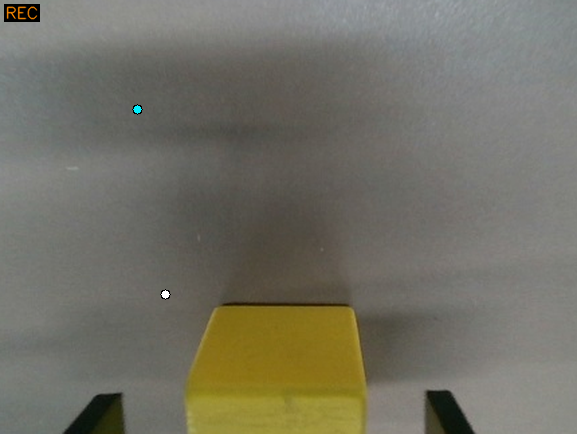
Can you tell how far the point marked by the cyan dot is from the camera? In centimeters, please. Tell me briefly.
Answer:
16.6 cm, roughly.
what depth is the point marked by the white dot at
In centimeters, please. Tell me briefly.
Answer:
Depth: 18.6 cm.
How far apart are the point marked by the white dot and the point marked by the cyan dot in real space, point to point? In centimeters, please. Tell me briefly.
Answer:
6.5 cm or so.
